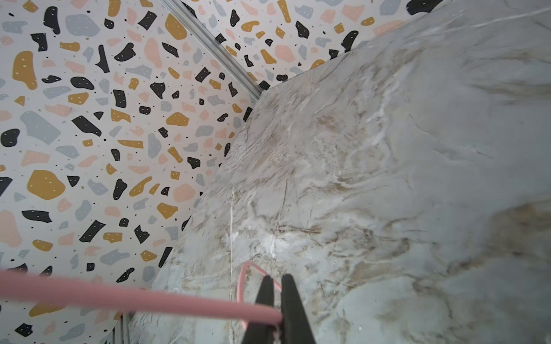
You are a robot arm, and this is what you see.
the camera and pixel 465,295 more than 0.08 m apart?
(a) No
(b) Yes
b
